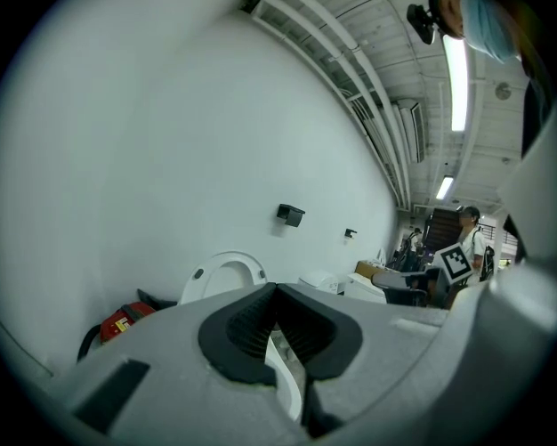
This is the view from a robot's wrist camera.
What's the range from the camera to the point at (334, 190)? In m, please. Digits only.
1.35
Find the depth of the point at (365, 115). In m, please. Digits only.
1.30
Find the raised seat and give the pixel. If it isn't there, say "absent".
(221, 271)
